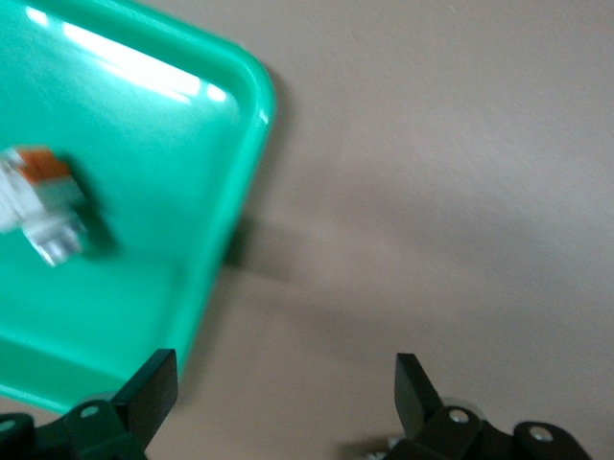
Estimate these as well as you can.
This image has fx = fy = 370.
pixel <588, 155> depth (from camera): 21.5 cm
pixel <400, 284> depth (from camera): 23.8 cm
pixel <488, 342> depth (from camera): 24.9 cm
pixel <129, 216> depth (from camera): 22.5 cm
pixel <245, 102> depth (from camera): 19.7 cm
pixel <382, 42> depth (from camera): 20.0 cm
